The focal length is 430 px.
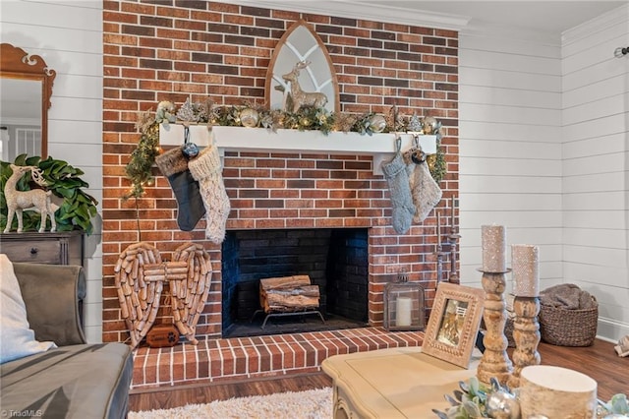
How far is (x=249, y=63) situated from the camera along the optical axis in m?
2.96

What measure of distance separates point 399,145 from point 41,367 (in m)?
2.33

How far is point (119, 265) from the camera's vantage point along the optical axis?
2561 mm

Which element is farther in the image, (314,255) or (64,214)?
(314,255)

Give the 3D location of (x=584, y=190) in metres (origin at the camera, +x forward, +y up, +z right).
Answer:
(3.59, 0.16, 2.25)

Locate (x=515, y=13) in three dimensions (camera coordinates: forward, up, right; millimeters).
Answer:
(3271, 1491, 1528)

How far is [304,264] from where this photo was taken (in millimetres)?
3363

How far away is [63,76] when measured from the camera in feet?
8.88

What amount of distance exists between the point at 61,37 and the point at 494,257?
9.31ft

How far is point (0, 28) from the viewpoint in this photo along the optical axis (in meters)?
2.62

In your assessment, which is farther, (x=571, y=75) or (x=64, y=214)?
(x=571, y=75)

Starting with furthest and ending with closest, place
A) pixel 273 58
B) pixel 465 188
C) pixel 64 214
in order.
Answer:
pixel 465 188
pixel 273 58
pixel 64 214

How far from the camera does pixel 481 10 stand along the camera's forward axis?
10.5 feet

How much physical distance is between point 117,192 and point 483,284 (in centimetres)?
227

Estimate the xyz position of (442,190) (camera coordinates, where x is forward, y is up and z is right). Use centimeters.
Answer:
(337, 15, 100)

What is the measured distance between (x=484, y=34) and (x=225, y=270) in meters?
2.81

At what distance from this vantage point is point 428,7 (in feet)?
10.3

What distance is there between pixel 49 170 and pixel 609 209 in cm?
396

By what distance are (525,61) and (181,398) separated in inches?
144

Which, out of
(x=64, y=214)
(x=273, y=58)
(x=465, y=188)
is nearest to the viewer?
(x=64, y=214)

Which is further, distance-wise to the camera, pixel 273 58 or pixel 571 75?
pixel 571 75

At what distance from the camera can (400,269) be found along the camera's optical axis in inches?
127

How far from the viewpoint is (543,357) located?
2889 millimetres
